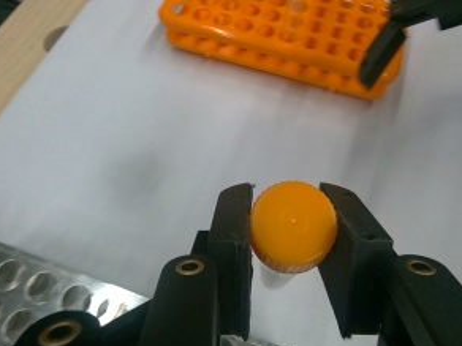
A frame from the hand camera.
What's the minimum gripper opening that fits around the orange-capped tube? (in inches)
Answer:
About 0.8 inches
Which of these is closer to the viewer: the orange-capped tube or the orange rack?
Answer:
The orange-capped tube
